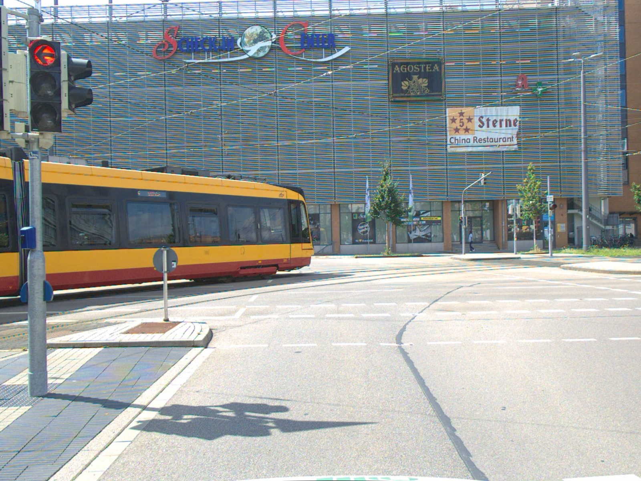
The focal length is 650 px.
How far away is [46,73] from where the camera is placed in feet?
19.2

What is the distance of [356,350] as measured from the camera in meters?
8.56

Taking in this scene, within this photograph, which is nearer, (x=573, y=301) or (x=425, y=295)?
(x=573, y=301)

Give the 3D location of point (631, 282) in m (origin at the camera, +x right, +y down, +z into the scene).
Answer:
(8.86, 1.14, 18.24)

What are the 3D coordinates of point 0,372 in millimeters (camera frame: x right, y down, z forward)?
(-3582, 1411, 7316)

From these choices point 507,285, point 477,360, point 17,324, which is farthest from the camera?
point 507,285

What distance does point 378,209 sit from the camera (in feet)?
174

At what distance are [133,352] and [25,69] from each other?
12.0ft

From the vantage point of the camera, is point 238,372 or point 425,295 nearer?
point 238,372

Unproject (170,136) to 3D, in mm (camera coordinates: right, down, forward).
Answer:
(-14437, -9523, 62696)

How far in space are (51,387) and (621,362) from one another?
6.42 meters

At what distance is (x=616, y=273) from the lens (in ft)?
71.3

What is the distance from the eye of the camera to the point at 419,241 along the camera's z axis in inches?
2446

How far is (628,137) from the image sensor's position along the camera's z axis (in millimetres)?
66548

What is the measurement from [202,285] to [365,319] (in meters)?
9.97

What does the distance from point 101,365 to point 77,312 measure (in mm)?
6448

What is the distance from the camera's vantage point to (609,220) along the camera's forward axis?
63.9 metres

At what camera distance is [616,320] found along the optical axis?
11.1 meters

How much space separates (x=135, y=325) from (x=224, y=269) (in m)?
10.8

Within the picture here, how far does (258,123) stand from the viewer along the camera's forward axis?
62.1 m

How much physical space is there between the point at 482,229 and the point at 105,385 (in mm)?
60303

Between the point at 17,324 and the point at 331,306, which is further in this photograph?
the point at 331,306

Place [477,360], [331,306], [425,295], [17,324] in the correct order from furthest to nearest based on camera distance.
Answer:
[425,295] → [331,306] → [17,324] → [477,360]
